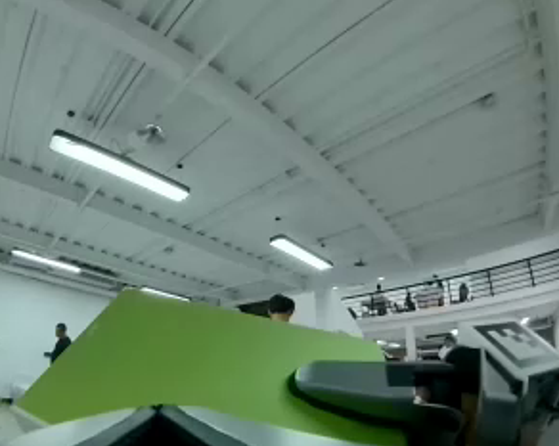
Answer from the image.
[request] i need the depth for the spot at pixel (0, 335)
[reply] 277.0 centimeters
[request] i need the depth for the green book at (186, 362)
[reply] 17.7 centimeters
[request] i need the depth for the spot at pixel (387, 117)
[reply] 234.8 centimeters
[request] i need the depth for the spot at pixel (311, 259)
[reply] 397.6 centimeters
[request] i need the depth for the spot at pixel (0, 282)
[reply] 301.9 centimeters
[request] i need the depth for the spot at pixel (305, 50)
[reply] 179.7 centimeters
